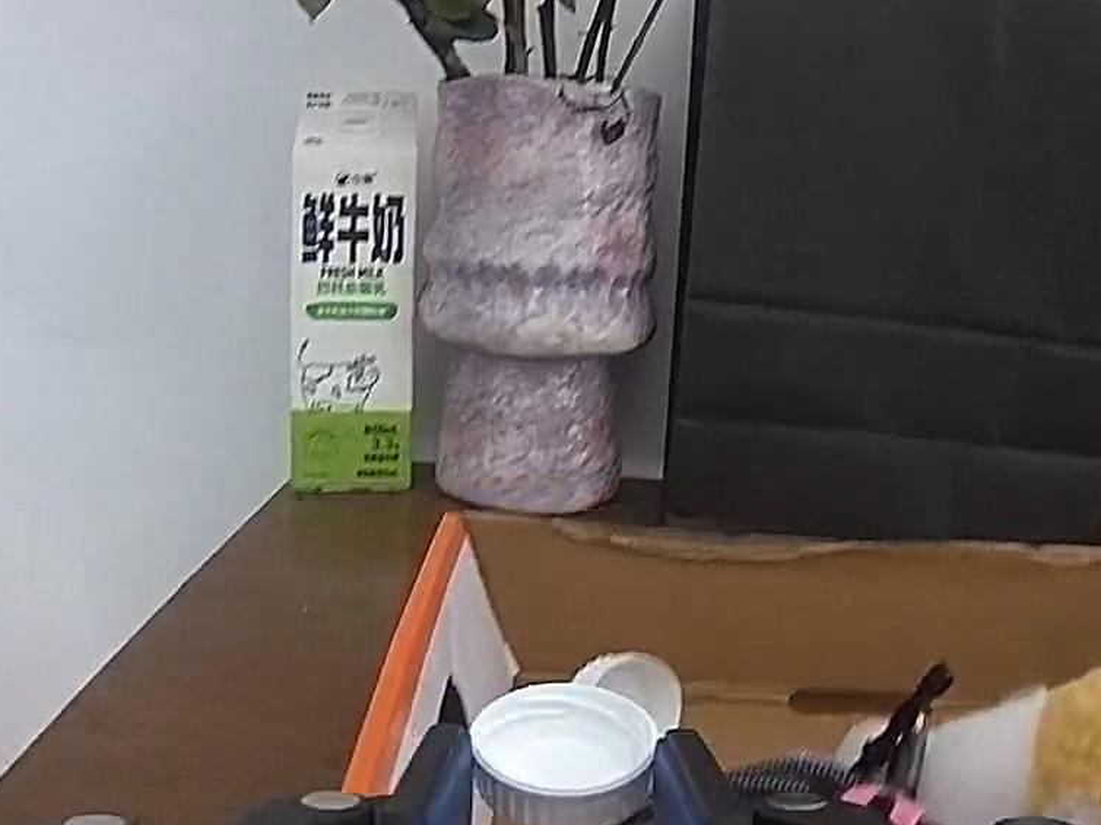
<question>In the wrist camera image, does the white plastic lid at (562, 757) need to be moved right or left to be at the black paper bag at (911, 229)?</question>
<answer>right</answer>
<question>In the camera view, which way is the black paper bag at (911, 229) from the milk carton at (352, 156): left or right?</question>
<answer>right</answer>
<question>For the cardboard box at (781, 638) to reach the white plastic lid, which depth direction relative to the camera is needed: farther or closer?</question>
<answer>closer</answer>
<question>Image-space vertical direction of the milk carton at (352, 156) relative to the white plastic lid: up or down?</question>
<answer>up</answer>
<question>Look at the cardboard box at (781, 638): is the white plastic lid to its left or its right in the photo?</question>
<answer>left</answer>
